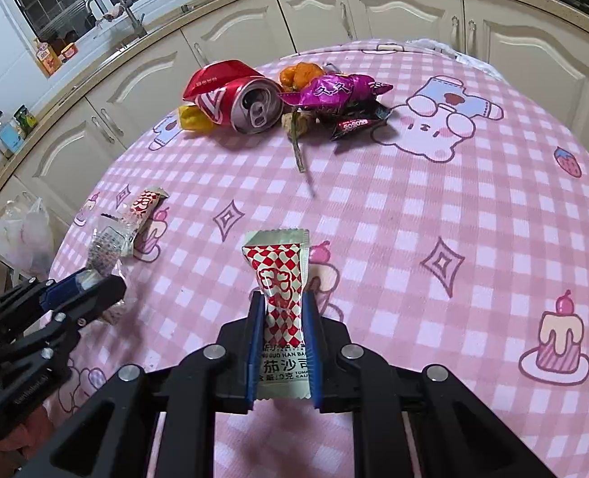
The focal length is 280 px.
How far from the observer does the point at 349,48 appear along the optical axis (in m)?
0.298

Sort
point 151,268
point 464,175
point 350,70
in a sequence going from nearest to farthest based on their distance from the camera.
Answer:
1. point 464,175
2. point 151,268
3. point 350,70

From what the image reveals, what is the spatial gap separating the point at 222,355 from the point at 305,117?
190 millimetres

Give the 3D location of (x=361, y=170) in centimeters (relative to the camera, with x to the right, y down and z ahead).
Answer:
(4.7, -4.7, 18.5)

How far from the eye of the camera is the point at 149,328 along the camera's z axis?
0.165 metres

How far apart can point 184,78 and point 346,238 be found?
1.059 m

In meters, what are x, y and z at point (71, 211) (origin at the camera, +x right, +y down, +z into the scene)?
(-0.955, -0.111, 0.909)

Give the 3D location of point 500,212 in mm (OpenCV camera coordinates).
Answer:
(127, -15, 137)

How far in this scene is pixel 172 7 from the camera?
102.3cm

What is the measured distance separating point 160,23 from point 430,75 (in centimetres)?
151.1

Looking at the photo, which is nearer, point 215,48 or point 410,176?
point 410,176

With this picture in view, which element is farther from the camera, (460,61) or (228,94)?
(460,61)

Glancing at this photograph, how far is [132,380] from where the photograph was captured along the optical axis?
6.0cm

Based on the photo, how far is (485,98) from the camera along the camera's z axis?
190mm

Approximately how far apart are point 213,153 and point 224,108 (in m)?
0.056

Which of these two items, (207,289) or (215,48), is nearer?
(207,289)

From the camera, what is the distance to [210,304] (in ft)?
0.534

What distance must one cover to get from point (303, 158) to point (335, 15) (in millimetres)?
896

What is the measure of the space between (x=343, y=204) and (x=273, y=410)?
0.416 ft

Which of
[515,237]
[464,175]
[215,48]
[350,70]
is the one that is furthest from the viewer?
[215,48]

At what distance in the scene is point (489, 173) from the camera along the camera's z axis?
15.2 centimetres

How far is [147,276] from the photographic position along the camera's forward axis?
0.190 m

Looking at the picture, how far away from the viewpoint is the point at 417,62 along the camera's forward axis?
0.812 ft
